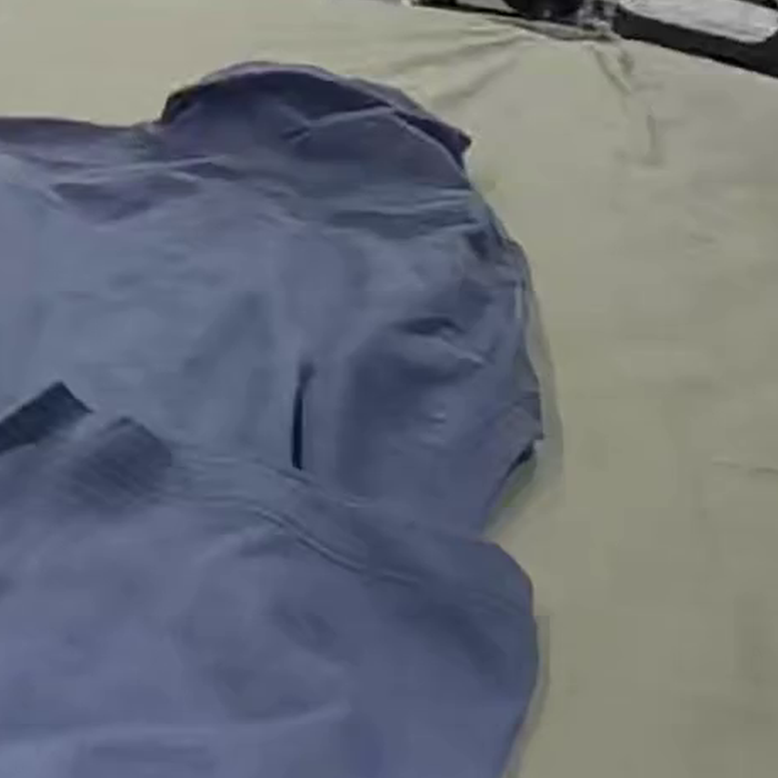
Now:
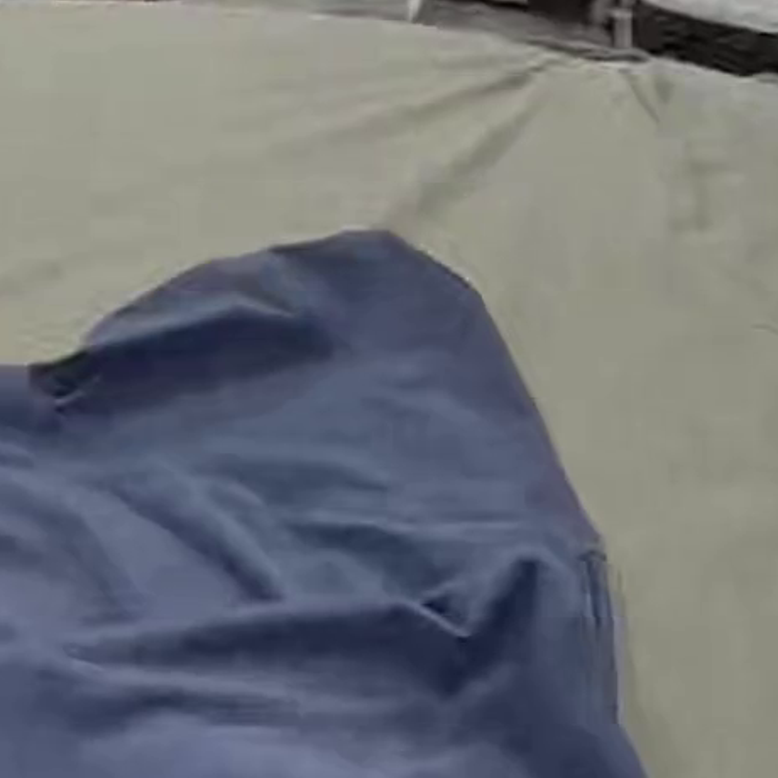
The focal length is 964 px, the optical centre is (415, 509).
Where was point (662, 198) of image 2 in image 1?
[616, 143]
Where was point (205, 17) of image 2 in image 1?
out of view
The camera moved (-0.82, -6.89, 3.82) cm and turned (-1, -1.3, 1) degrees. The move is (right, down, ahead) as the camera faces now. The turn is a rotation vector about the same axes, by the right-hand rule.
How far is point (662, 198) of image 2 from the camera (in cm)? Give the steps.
Match in image 1: (616, 143)
Lens distortion: too large to triangulate
Depth: about 58.2 cm
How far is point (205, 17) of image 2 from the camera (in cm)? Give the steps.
Match in image 1: out of view, so can't triangulate
Depth: about 85.4 cm
